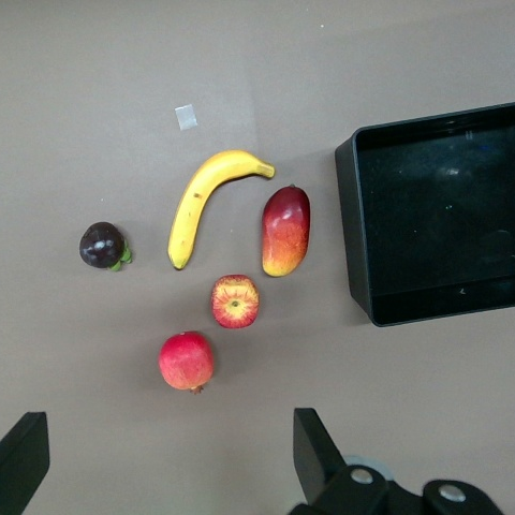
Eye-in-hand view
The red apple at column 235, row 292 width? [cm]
6.3 centimeters
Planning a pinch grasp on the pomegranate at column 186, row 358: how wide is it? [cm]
7.3 centimeters
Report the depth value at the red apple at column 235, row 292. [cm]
54.9 centimeters
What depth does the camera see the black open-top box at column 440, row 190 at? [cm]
57.8 centimeters
